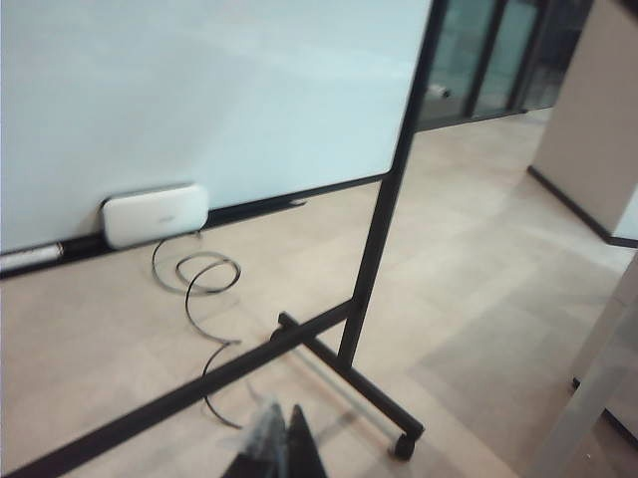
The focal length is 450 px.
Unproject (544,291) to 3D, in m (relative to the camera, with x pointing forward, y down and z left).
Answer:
(1.977, 0.223, -0.944)

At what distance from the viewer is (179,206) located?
0.573 meters

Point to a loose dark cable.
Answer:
(203, 284)

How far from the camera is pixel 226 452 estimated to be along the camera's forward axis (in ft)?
3.508

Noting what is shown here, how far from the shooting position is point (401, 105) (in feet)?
2.839

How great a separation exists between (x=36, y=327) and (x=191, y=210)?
3.342ft

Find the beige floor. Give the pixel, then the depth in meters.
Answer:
[479,270], 2.047 meters

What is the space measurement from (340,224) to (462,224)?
70.9cm

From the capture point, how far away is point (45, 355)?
122.5 cm

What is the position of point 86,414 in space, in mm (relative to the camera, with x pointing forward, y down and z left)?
(1092, 420, 579)

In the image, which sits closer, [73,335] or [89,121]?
[89,121]

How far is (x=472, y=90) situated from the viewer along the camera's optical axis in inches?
168.27

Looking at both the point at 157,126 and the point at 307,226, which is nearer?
the point at 157,126

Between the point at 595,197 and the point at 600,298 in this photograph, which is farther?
the point at 595,197

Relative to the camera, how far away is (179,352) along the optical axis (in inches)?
51.82

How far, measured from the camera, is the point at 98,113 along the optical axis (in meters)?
0.482

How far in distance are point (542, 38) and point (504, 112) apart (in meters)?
0.734

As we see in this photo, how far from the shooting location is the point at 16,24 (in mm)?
397

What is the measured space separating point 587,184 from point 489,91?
6.448 feet
